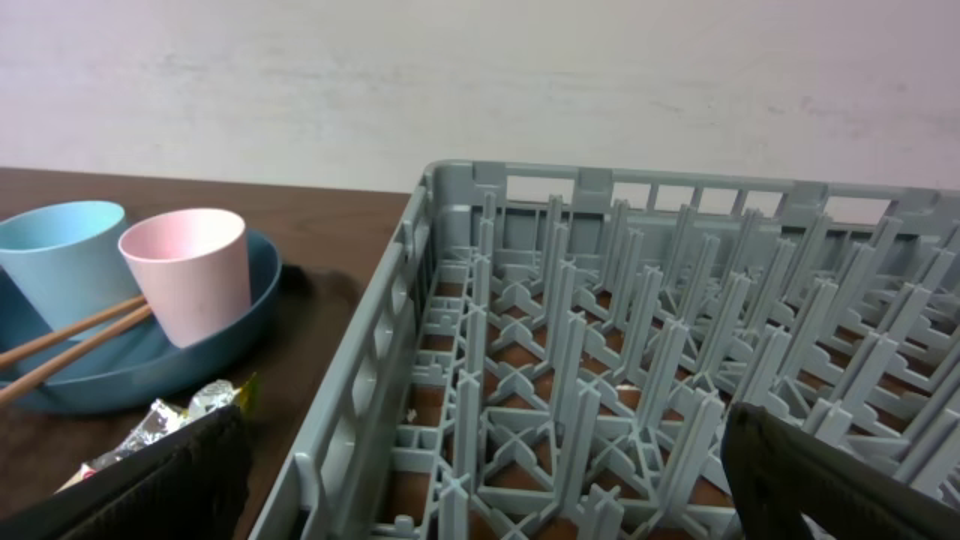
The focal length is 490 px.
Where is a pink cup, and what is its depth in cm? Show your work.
Position in the image: (165, 240)
Opposite edges: (170, 213), (229, 324)
Span in pixels = √((229 − 170)² + (324 − 213)²) = 126 px
Physical span ≈ 9.1 cm
Depth = focal length × physical span / span in pixels = 490 × 9.1 / 126 = 35.4 cm
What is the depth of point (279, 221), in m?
0.533
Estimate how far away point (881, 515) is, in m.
0.060
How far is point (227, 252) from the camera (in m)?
0.313
